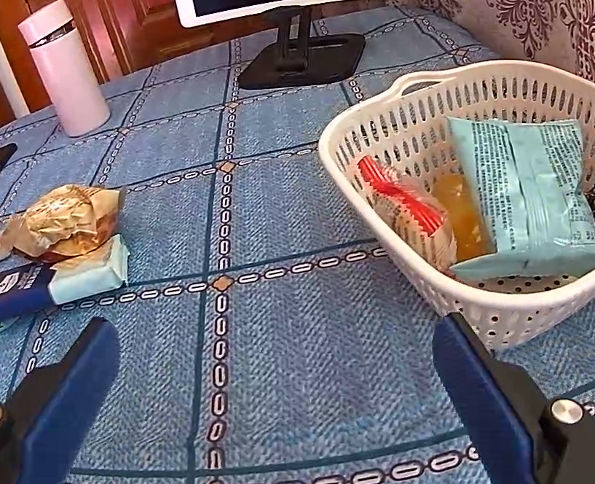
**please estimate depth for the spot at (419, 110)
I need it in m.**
0.253 m or so.

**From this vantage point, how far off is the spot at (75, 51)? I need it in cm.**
Estimated at 43.8 cm.

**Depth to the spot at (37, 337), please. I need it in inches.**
I'd say 9.9 in.

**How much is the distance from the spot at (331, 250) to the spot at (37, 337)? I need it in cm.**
Approximately 19.8 cm.

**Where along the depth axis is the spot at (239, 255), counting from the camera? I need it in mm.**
Around 278 mm.

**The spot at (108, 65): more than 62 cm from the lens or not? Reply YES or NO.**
YES

